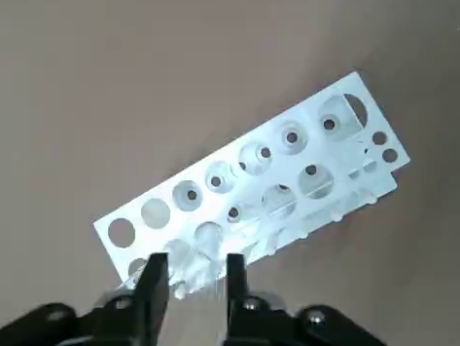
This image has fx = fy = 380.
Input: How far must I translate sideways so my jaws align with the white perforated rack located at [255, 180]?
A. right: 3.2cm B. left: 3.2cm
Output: A.
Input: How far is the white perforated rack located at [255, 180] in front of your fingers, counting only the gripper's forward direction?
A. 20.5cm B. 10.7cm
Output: B.
